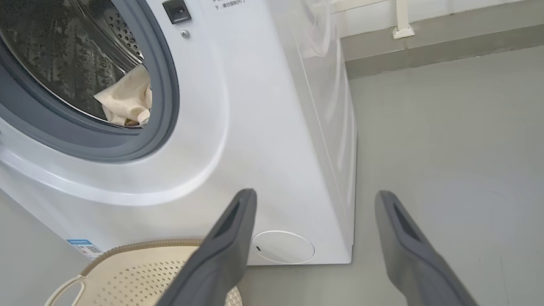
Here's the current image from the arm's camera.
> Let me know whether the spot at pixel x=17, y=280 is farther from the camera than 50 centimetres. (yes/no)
yes
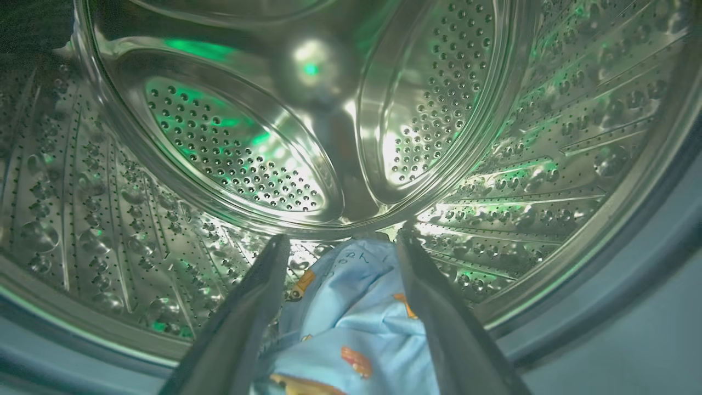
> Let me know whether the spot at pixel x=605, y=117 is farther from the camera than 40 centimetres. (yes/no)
no
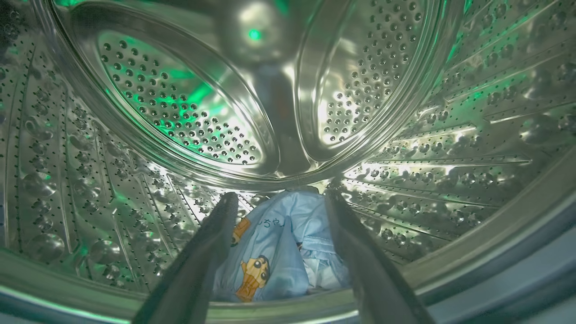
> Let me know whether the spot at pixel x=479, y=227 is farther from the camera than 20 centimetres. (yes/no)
no
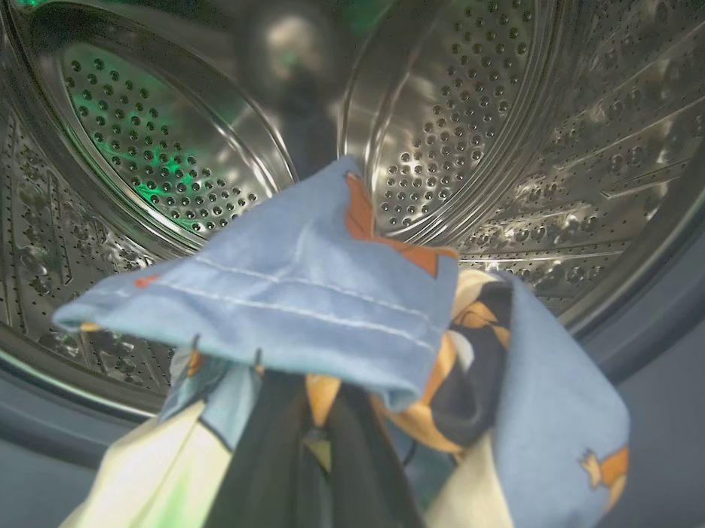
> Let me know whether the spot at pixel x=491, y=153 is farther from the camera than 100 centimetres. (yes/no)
no
